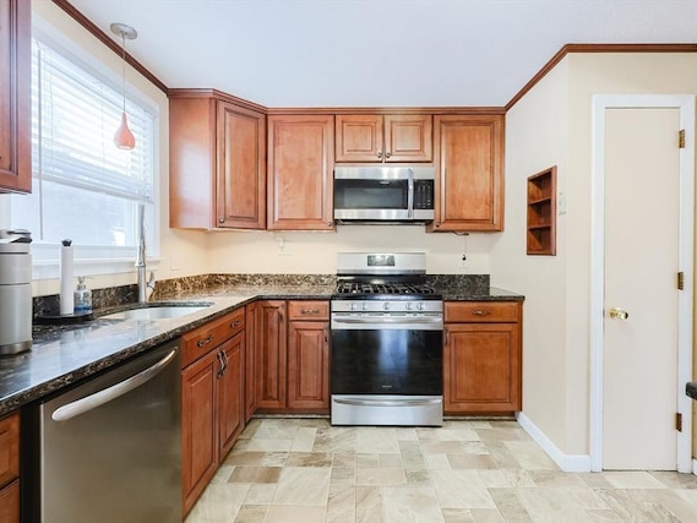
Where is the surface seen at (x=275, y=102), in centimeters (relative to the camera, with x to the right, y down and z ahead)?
(-55, -120, 282)

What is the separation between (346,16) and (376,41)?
260 mm

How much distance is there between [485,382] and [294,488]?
1.47m

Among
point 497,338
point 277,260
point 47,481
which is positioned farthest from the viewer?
point 277,260

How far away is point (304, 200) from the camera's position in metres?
2.96

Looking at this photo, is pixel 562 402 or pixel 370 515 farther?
pixel 562 402

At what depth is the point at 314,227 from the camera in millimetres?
2969

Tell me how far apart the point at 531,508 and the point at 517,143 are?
224 centimetres

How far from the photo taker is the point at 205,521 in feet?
5.50

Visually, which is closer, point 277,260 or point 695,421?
point 695,421

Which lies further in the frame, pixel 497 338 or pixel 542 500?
pixel 497 338

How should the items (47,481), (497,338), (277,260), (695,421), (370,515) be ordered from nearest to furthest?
(47,481)
(370,515)
(695,421)
(497,338)
(277,260)

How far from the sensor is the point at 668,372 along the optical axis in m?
2.04

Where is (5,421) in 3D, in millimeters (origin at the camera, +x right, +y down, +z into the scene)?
(-730, 341, 796)

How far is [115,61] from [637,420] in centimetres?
348

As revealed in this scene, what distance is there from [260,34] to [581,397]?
2587 mm

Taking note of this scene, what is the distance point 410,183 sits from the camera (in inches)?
113

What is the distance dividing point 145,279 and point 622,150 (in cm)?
277

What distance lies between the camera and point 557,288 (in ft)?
7.04

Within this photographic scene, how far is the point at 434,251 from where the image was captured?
10.6 feet

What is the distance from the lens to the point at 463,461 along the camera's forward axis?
2171mm

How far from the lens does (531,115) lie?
2.50m

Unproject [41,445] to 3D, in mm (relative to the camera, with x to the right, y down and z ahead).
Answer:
(-714, 427, 869)
